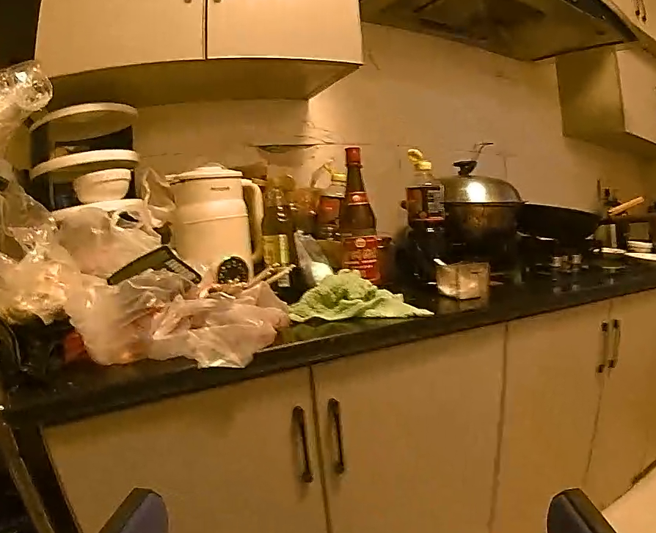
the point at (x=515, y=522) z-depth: 88.7 cm.
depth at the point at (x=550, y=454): 90.7 cm.
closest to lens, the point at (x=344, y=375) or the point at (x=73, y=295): The point at (x=73, y=295).
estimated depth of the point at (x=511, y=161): 148.4 cm.
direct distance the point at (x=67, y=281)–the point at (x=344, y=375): 43.2 cm.
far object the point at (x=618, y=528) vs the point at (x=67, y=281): The point at (x=618, y=528).
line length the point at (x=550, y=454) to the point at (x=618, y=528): 52.7 cm.
